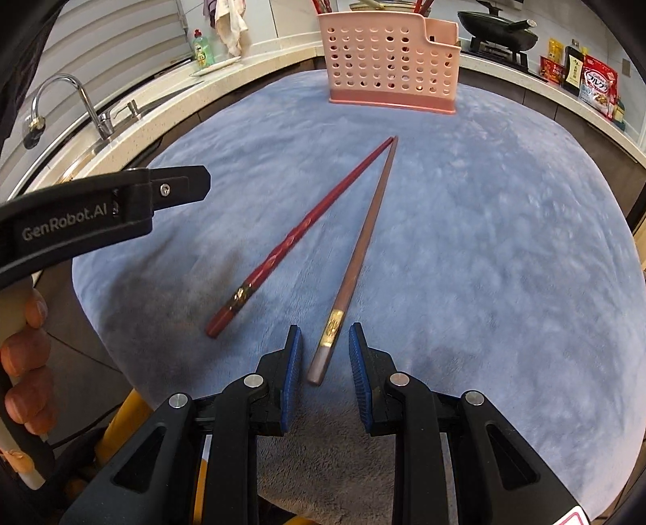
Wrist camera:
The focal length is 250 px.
* **the brown chopstick at [359, 258] camera range:** 5.8 inches.
* **the spot at [357, 172] camera range:** 7.7 inches.
* **the spot at [220, 81] camera range:** 15.0 inches.
